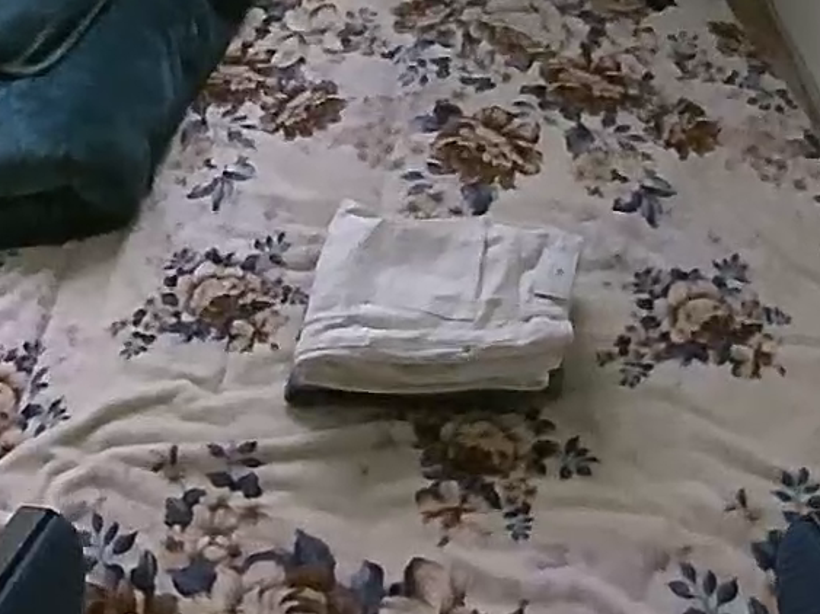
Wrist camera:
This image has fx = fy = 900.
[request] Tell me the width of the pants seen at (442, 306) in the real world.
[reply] approx. 268 mm
